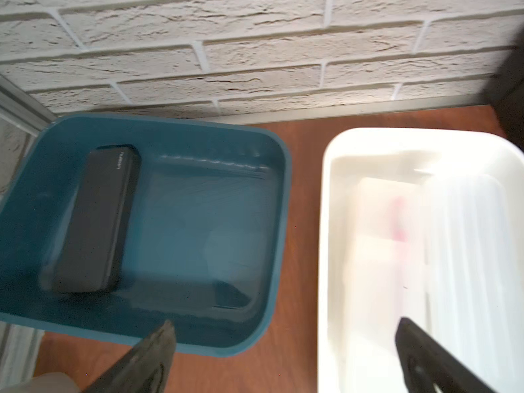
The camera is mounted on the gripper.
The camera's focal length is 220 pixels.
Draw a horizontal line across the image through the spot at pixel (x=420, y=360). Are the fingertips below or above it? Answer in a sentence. In the image, the fingertips are above the spot at pixel (x=420, y=360).
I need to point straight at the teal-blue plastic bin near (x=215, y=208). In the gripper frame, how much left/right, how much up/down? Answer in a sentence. Move the gripper 4.3 in left and 3.0 in down.
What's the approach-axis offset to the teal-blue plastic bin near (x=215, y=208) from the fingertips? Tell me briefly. 9.2 in or so.
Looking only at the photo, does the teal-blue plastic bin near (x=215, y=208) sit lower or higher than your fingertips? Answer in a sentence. In the photo, the teal-blue plastic bin near (x=215, y=208) appears higher than the fingertips.
